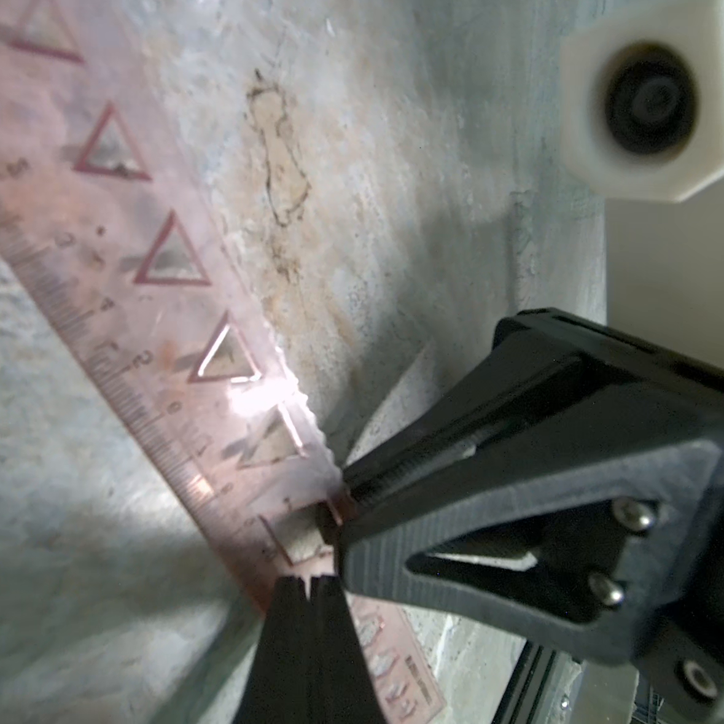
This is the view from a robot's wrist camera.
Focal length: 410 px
### Lining up with the ruler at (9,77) — what's the left/right and up/down move for the gripper?
4.2cm left / 9.5cm up

### how far in front of the tool tip is the ruler, along the approach
around 0.6cm

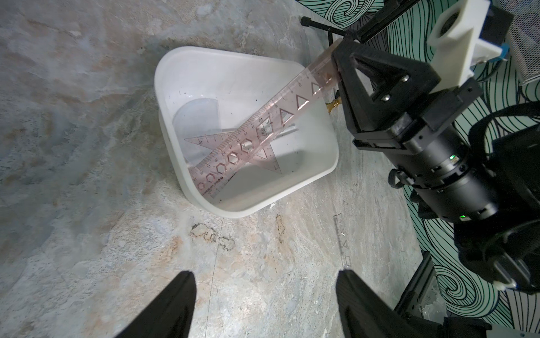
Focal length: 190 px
### Lining up with the ruler at (317,79) — what's the left/right and up/down move for the gripper?
5.4cm right / 8.0cm up

### how far in front of the tool tip is the ruler at (317,79), along the approach
around 15.6cm

